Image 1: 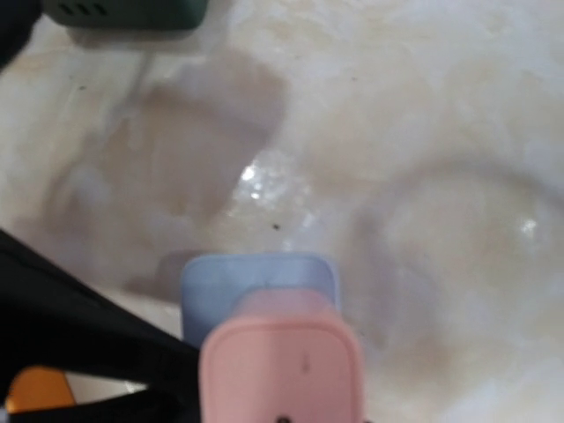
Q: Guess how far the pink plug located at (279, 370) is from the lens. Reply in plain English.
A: The range from the camera to the pink plug located at (279, 370) is 72 mm.
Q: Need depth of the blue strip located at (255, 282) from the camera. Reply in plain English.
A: The blue strip located at (255, 282) lies at roughly 115 mm from the camera.
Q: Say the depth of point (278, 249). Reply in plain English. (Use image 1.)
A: Relative to the camera, point (278, 249) sits at a depth of 147 mm.
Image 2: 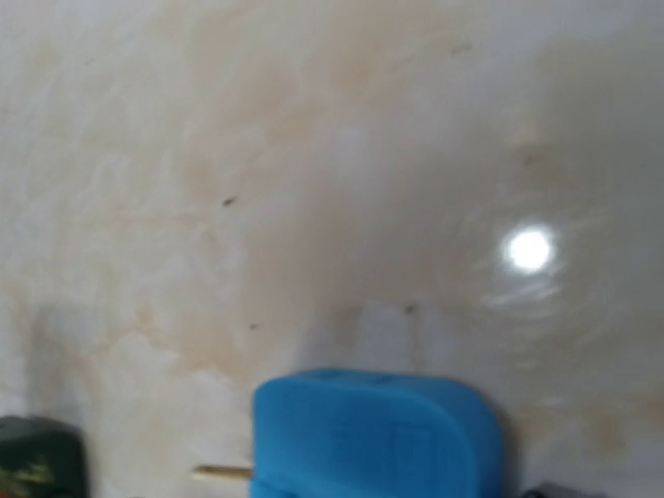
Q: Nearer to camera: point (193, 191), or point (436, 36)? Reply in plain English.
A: In the comparison between point (193, 191) and point (436, 36), the closer to the camera is point (436, 36).
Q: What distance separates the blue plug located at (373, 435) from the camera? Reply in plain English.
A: The distance from the camera to the blue plug located at (373, 435) is 95 mm.
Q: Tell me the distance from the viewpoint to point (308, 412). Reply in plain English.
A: The distance from the camera to point (308, 412) is 104 mm.
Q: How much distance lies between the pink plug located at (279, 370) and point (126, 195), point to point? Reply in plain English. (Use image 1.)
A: A straight line from the pink plug located at (279, 370) to point (126, 195) would be 100 mm long.
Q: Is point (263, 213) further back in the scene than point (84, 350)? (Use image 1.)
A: Yep.
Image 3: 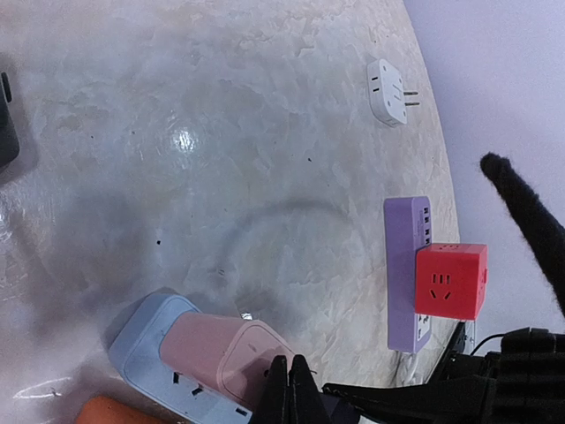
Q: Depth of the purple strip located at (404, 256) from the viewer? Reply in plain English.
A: In this image, the depth of the purple strip located at (404, 256) is roughly 274 mm.
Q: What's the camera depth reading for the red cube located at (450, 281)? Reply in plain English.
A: From the look of it, the red cube located at (450, 281) is 235 mm from the camera.
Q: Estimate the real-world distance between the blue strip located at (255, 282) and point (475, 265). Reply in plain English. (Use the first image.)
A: The blue strip located at (255, 282) and point (475, 265) are 77 mm apart.
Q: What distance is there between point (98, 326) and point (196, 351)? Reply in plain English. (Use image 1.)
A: A string stretched from point (98, 326) to point (196, 351) would measure 36 mm.
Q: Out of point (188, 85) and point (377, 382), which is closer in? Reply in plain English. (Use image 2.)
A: Depth-wise, of point (188, 85) and point (377, 382), the nearer is point (377, 382).
